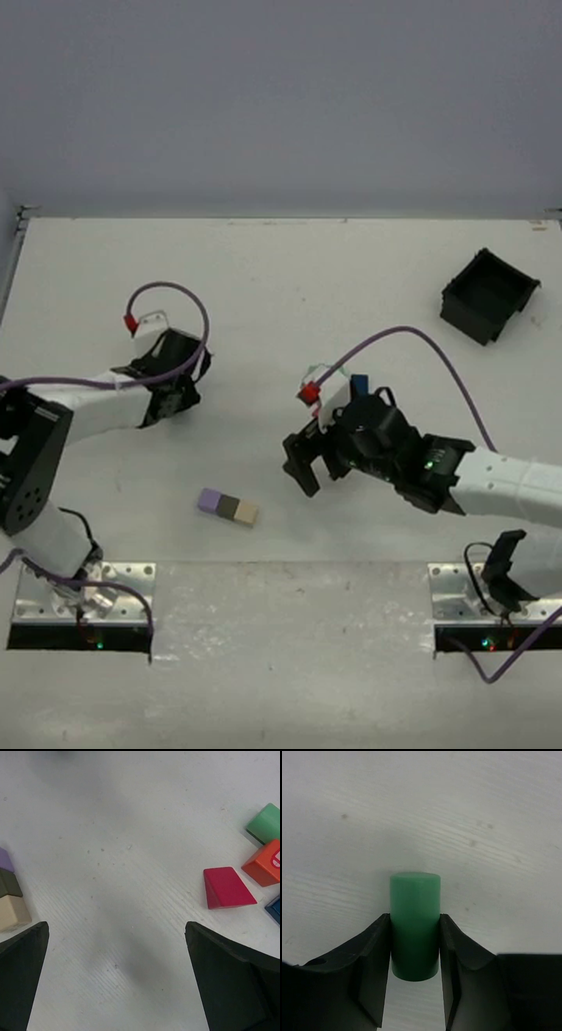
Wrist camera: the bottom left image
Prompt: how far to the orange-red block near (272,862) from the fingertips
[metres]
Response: 0.151

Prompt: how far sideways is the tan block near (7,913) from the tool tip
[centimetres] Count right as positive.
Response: -10.7

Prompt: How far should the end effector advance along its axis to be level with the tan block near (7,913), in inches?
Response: 1.7

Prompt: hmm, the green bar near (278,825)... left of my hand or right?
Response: right

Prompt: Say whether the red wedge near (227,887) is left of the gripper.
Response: Nope

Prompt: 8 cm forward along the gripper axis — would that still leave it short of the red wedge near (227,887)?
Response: Nope

